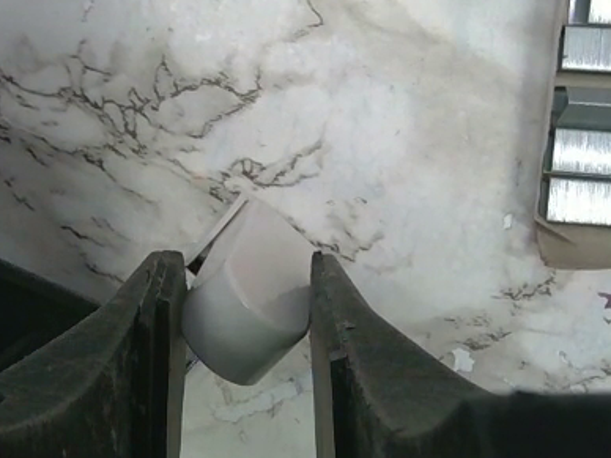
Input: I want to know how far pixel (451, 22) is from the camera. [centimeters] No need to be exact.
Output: 19
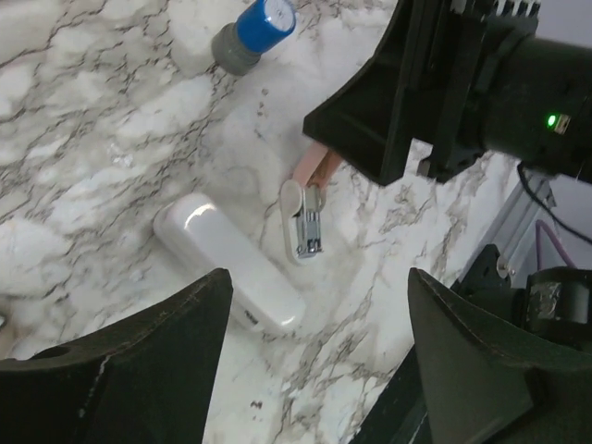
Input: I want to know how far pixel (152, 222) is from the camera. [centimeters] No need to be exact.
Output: 26
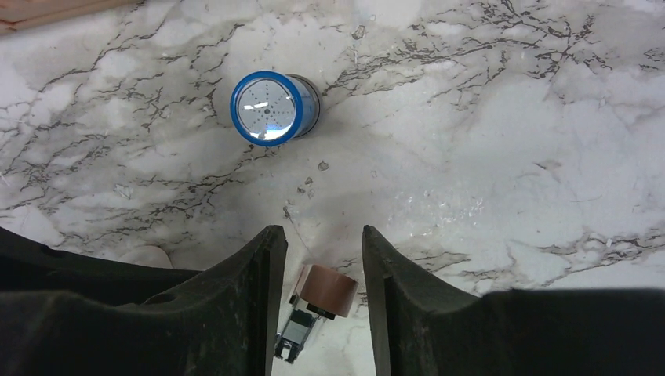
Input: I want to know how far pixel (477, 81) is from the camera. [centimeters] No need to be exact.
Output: 18
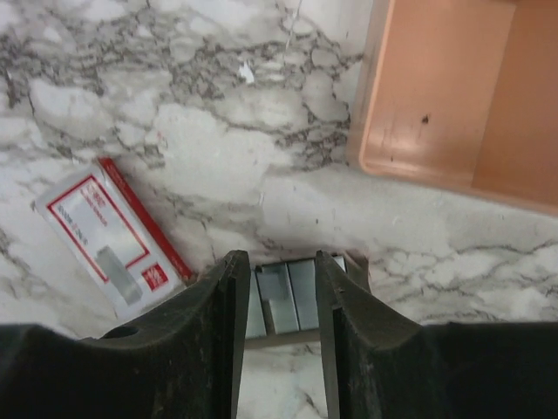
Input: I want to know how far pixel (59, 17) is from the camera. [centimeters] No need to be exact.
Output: 17
